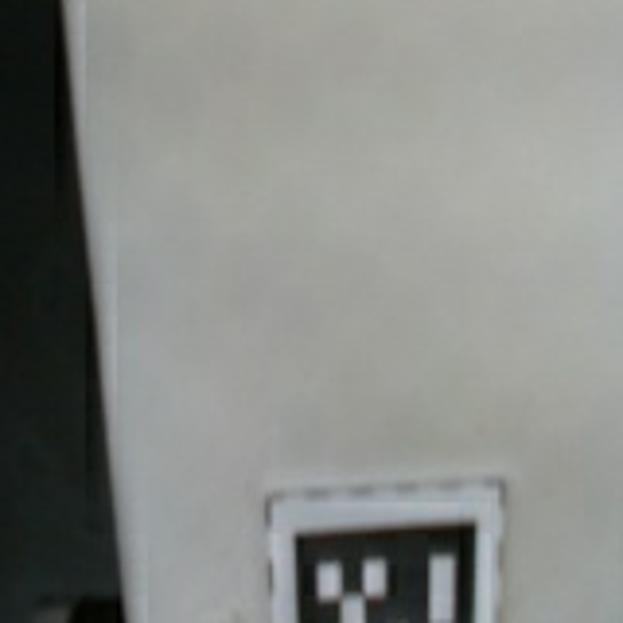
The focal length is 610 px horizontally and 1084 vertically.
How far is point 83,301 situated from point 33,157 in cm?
3.4

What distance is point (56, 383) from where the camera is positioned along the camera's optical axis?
244 millimetres

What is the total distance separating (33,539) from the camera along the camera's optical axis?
25.8cm

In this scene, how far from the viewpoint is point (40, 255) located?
0.232 meters

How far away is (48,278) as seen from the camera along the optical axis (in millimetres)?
234

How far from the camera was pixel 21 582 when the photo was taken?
26.2 cm

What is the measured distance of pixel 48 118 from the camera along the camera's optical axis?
22.2 centimetres

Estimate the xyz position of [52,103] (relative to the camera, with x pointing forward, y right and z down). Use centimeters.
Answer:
(22.1, -9.0, -4.1)

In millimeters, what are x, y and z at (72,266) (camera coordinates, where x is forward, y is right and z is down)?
(234, -89, -9)

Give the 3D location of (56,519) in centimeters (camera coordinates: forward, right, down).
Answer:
(25.7, -10.3, 4.8)

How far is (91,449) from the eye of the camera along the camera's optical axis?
0.251 metres

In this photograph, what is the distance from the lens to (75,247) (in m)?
0.232

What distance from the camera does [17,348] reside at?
0.787 feet
